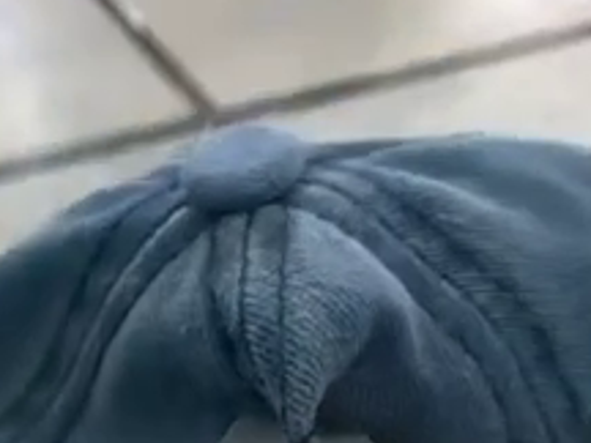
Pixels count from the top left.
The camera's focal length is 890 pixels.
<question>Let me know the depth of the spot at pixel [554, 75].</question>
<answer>2.824 meters.</answer>
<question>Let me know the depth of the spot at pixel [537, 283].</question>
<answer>0.127 meters.</answer>
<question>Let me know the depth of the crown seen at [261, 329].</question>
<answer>0.108 meters.</answer>
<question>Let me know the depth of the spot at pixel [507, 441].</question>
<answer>0.120 meters.</answer>
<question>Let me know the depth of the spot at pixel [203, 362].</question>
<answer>0.110 meters.</answer>
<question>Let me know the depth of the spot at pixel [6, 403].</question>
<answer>0.125 meters.</answer>
